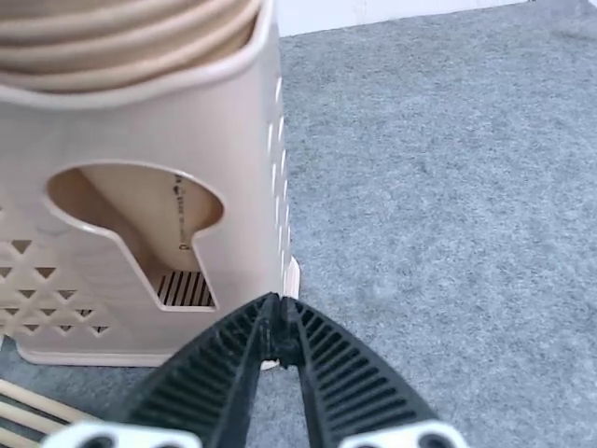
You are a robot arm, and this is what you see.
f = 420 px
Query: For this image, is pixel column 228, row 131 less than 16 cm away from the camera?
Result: yes
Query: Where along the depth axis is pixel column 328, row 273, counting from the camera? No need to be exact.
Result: 24 cm
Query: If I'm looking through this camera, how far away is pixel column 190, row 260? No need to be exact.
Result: 15 cm
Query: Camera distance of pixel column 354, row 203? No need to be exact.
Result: 28 cm
